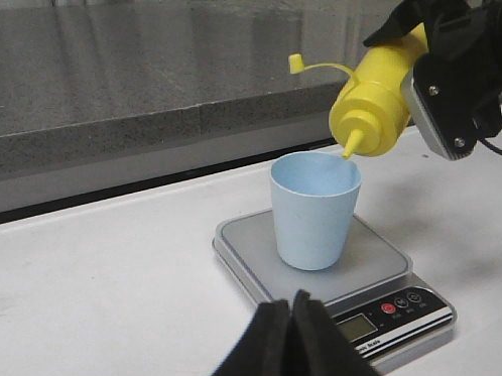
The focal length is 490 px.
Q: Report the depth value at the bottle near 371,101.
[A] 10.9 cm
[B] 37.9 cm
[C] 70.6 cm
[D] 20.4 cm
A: [B] 37.9 cm
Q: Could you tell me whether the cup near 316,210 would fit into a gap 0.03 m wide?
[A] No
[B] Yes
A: [A] No
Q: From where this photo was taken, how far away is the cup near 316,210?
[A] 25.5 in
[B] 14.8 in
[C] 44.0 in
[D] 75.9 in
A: [B] 14.8 in
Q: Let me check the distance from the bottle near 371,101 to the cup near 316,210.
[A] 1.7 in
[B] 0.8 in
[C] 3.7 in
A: [C] 3.7 in
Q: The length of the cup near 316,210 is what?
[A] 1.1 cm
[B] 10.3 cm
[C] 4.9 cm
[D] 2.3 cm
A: [B] 10.3 cm
